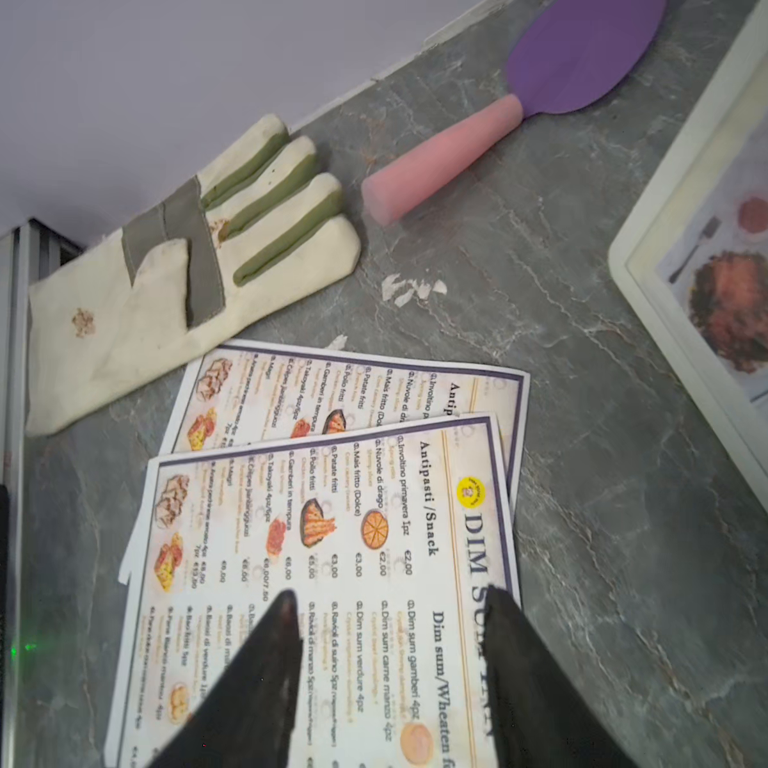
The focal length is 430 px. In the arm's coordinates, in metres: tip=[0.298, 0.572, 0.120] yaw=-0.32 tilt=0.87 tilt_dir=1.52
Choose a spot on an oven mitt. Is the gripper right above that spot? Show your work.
Oven mitt: pixel (246, 241)
Where the gripper would land: (459, 585)
Gap right in the image ≈ -0.125 m
Gap up in the image ≈ 0.183 m
Image right, in the arm's axes = (cos(yaw), sin(yaw)) = (cos(-0.32), sin(-0.32)) = (0.949, -0.315)
Image up, in the arm's axes = (-sin(yaw), cos(yaw)) = (0.315, 0.949)
Move = gap right * image right + gap up * image up = -0.125 * (0.949, -0.315) + 0.183 * (0.315, 0.949) = (-0.061, 0.213) m
Goal = tip + move = (0.298, 0.572) + (-0.061, 0.213) = (0.237, 0.785) m
Length of the move = sqrt((-0.061)^2 + 0.213^2) = 0.222 m
Lined up (within 0.02 m)? 0.222 >= 0.02, so no
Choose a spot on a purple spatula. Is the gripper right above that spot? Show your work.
Purple spatula: pixel (584, 43)
Where the gripper would land: (459, 585)
Gap right in the image ≈ 0.084 m
Gap up in the image ≈ 0.259 m
Image right, in the arm's axes = (cos(yaw), sin(yaw)) = (cos(-0.32), sin(-0.32)) = (0.949, -0.315)
Image up, in the arm's axes = (-sin(yaw), cos(yaw)) = (0.315, 0.949)
Move = gap right * image right + gap up * image up = 0.084 * (0.949, -0.315) + 0.259 * (0.315, 0.949) = (0.161, 0.219) m
Goal = tip + move = (0.298, 0.572) + (0.161, 0.219) = (0.459, 0.791) m
Length of the move = sqrt(0.161^2 + 0.219^2) = 0.272 m
Lined up (within 0.02 m)? 0.272 >= 0.02, so no
